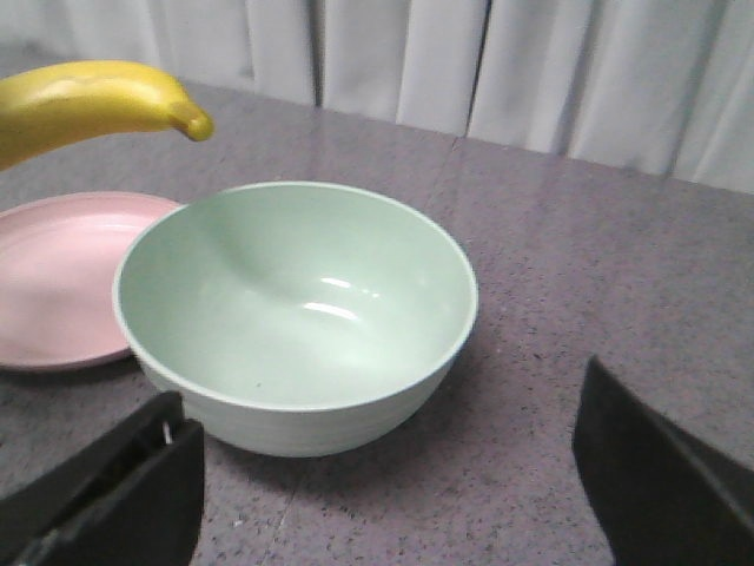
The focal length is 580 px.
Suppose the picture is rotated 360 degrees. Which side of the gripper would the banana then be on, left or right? Left.
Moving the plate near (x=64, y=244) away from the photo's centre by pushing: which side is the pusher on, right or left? Right.
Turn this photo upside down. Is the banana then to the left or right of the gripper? Right.
